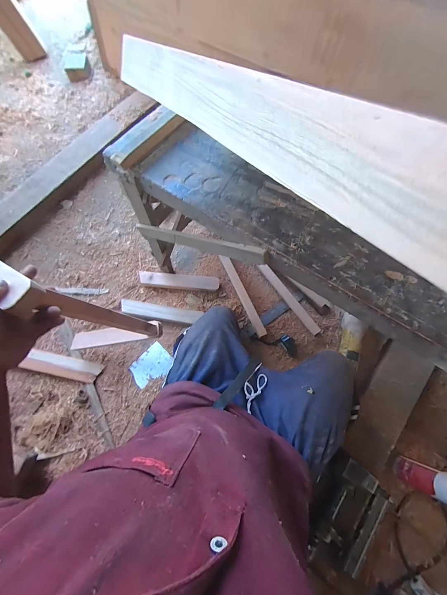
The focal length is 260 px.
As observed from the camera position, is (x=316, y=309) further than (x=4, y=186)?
No

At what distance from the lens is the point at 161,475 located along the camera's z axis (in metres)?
0.234

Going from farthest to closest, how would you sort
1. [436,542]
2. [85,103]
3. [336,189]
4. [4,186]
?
[85,103], [4,186], [436,542], [336,189]

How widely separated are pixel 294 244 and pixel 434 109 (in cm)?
77.0

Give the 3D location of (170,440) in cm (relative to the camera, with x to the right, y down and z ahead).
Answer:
(-6.5, 17.5, 31.1)

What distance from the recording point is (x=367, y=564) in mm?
670

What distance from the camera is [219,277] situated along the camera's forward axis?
975 mm

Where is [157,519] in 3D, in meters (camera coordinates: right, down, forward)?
(-0.051, 0.172, 0.198)

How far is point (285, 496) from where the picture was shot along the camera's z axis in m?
0.441

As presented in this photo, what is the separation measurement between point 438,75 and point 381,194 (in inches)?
39.24

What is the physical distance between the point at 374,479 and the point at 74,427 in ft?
2.851

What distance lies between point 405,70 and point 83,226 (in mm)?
1249

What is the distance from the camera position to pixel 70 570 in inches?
6.20

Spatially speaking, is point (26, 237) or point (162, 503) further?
point (26, 237)

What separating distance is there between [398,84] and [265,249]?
2.641ft

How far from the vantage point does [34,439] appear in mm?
752

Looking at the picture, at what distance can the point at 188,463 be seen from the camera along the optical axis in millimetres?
269

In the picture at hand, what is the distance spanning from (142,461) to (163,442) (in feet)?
0.185

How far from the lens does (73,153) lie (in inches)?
45.74

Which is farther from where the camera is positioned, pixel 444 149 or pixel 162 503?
pixel 162 503

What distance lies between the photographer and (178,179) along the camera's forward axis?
541mm

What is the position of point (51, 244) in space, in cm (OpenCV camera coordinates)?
(-73.8, -22.9, 109.2)

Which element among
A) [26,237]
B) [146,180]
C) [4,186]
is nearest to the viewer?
[146,180]
